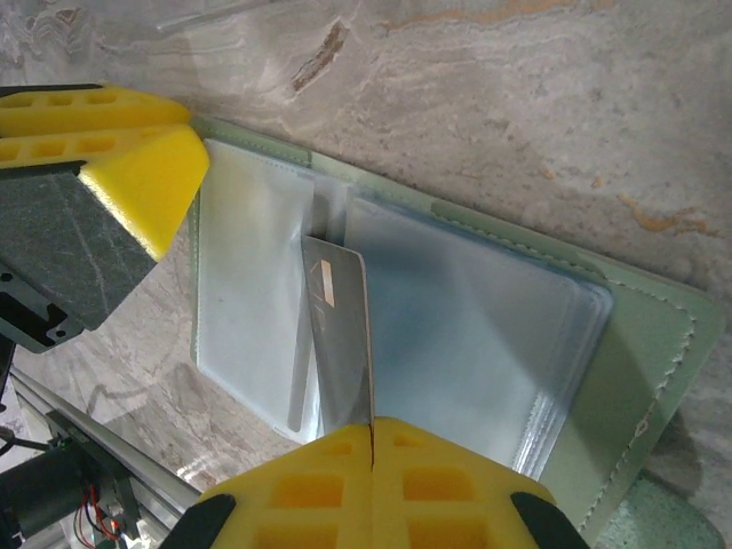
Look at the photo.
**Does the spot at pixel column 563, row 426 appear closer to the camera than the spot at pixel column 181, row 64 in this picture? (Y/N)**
Y

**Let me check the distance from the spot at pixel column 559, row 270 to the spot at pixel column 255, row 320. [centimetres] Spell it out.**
eleven centimetres

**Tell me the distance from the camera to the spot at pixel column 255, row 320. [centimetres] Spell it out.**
sixteen centimetres

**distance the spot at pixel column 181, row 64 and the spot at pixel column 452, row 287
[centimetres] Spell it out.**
thirteen centimetres

